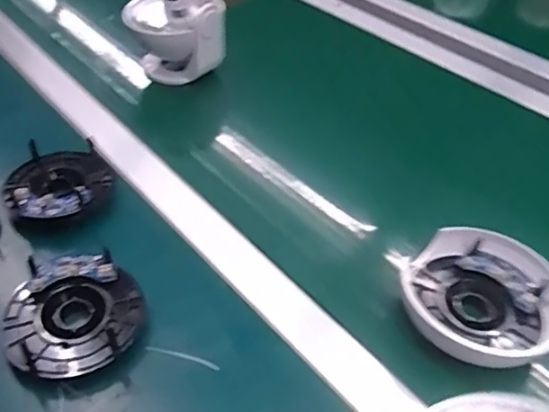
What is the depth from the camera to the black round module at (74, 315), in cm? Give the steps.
Edges: (3, 315), (147, 315)
True size across the line of sight: about 10.8 cm
Size in the image = 147 - 3 = 144 px
Focal length: about 560 px
Distance = focal length * true size / size in the image = 560 * 10.8 / 144 = 42.0 cm
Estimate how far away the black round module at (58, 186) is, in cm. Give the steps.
Edges: (3, 182), (114, 181)
True size across the line of sight: about 10.5 cm
Size in the image = sqrt((114 - 3)^2 + (182 - 181)^2) = 111 px
Distance = focal length * true size / size in the image = 560 * 10.5 / 111 = 53.0 cm
